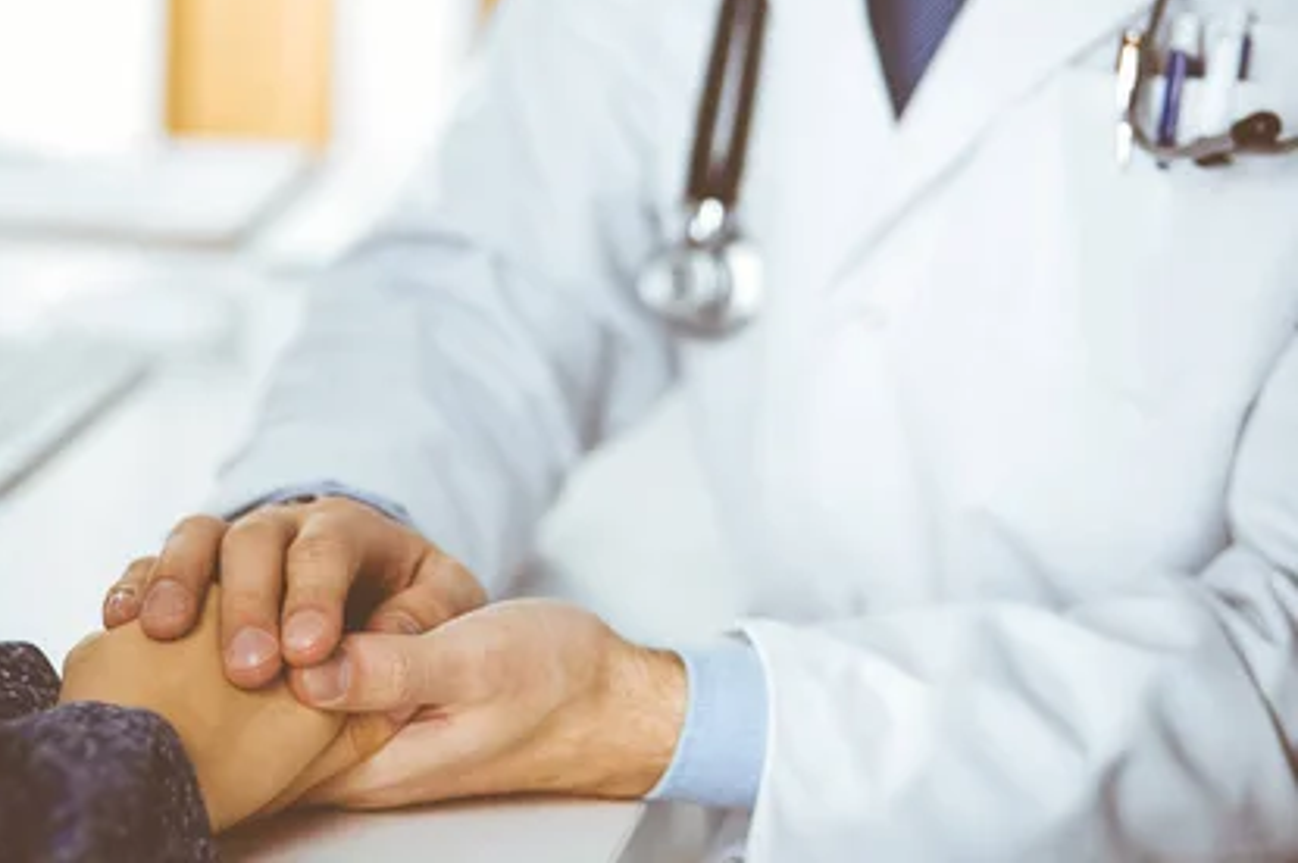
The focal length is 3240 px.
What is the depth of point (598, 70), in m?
1.581
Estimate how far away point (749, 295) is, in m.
1.512
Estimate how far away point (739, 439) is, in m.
1.535
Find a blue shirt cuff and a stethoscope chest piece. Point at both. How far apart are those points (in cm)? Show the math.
Blue shirt cuff: pixel (326, 492), depth ≈ 138.2 cm
Stethoscope chest piece: pixel (705, 279), depth ≈ 151.1 cm
Difference across the image ≈ 19.6 cm
Depth difference = 151.1 - 138.2 = 12.9 cm
Total distance = √(difference across the image² + depth difference²) = √(19.6² + 12.9²) = 23.5 cm
